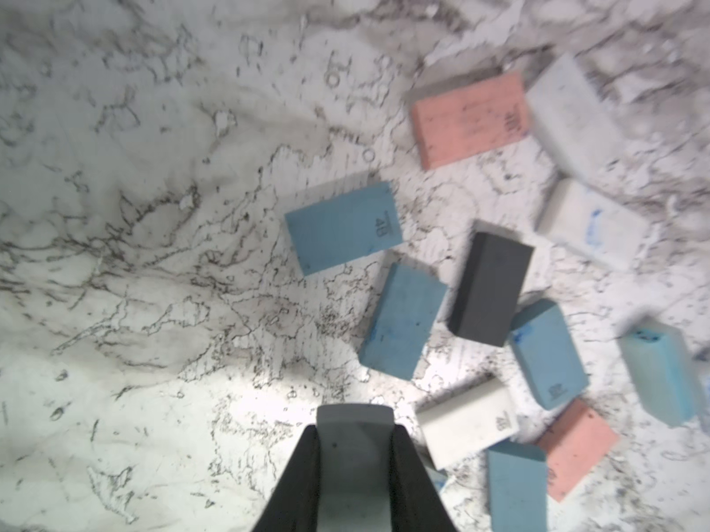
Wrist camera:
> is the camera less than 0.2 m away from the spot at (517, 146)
yes
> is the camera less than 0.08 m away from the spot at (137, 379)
no
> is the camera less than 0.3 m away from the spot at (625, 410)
yes
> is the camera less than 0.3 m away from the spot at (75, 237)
yes
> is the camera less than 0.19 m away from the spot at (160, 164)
yes
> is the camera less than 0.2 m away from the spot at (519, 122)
yes
